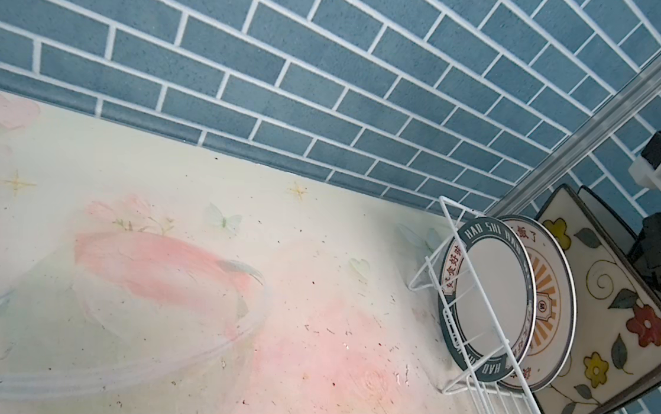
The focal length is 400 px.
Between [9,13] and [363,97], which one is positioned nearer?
[9,13]

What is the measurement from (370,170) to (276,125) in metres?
0.19

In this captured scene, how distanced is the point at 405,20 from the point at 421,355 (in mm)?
384

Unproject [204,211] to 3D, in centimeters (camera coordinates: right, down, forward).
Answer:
(-14.4, 0.8, 44.5)

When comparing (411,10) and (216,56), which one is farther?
(411,10)

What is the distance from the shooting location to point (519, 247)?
1.432 ft

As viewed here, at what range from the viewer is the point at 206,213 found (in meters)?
0.45

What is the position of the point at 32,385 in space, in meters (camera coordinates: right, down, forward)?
(-0.205, 0.113, 0.246)

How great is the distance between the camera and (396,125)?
640mm

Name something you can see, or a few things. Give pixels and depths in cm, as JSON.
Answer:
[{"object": "flowered square plate", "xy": [614, 313], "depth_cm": 41.8}]

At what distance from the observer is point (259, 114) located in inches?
21.63

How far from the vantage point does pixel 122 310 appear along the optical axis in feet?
1.04

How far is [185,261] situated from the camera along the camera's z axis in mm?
385

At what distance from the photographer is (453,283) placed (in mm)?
541

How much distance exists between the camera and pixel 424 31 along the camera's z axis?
545mm

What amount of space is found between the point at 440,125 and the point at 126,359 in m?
0.55

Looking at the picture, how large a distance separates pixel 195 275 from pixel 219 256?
3.8cm

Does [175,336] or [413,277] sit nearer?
[175,336]
